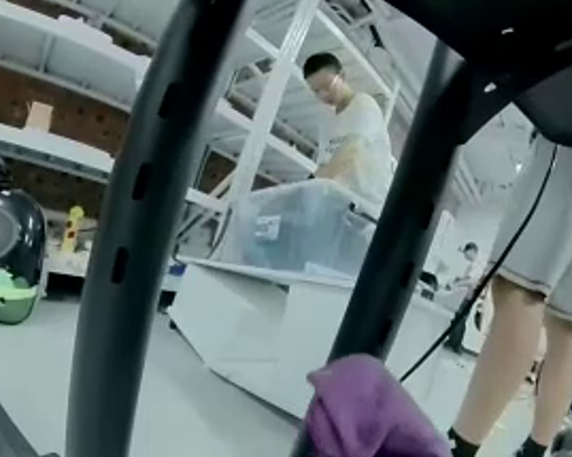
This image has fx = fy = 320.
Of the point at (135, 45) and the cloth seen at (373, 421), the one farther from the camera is the point at (135, 45).
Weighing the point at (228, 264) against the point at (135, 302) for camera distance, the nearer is the point at (135, 302).
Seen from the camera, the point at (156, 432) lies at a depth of 531 mm.
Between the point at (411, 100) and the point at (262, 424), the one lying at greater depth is the point at (411, 100).
